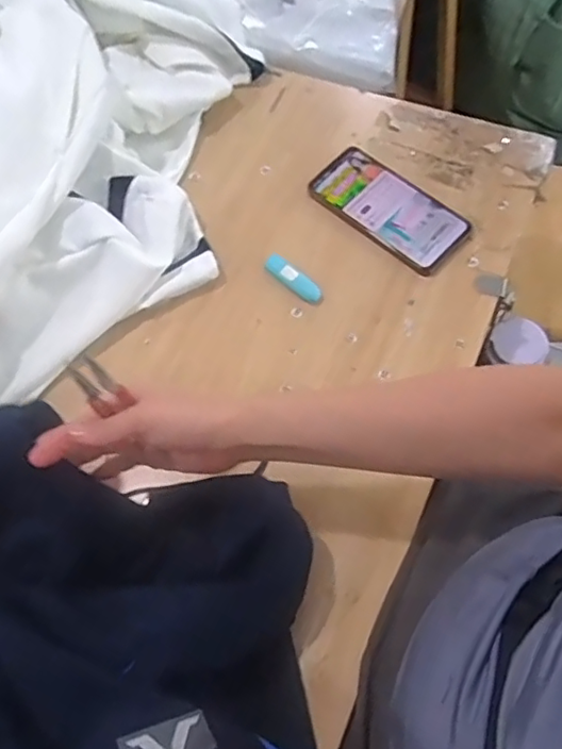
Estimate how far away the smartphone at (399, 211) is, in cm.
65.4
